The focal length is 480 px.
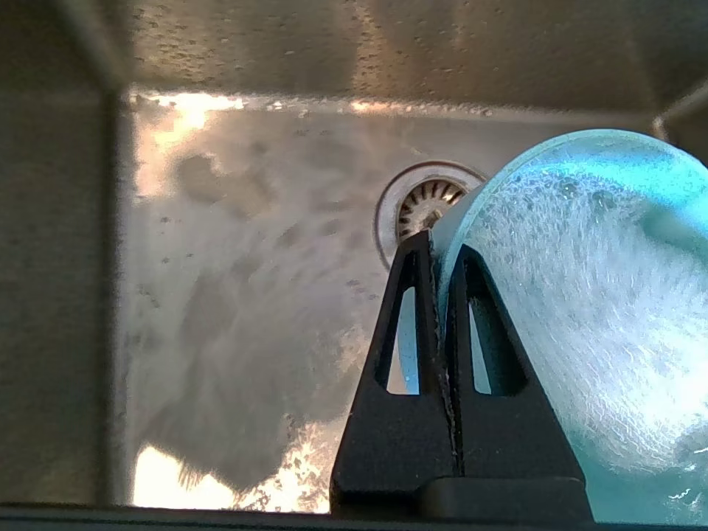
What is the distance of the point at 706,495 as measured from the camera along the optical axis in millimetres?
117

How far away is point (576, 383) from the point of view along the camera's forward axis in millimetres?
147

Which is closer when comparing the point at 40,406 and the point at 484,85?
the point at 40,406

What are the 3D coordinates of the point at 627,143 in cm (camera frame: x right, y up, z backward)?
(8.0, 3.6, -13.5)

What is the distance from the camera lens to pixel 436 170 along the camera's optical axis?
382mm

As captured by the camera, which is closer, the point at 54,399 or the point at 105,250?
the point at 54,399

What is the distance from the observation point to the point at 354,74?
0.356 meters

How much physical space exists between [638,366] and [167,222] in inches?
11.52

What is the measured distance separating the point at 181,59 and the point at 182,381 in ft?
0.699

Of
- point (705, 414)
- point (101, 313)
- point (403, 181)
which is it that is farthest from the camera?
point (403, 181)

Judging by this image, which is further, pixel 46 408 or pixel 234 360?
pixel 234 360

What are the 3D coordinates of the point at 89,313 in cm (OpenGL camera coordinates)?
(-14.0, -2.6, -26.6)

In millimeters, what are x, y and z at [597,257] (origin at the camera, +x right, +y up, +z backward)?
(82, 3, -156)

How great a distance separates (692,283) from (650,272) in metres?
0.013

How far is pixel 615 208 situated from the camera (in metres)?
0.154

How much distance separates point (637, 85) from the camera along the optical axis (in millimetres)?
386

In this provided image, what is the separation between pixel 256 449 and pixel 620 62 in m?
0.385

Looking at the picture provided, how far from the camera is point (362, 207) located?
36.3 cm

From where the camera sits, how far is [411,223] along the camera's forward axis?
0.370 meters

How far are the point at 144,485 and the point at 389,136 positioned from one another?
0.956 ft

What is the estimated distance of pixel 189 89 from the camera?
0.358 metres

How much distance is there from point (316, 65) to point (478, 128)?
142 mm

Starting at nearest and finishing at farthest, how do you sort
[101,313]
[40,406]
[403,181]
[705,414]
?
[705,414]
[40,406]
[101,313]
[403,181]
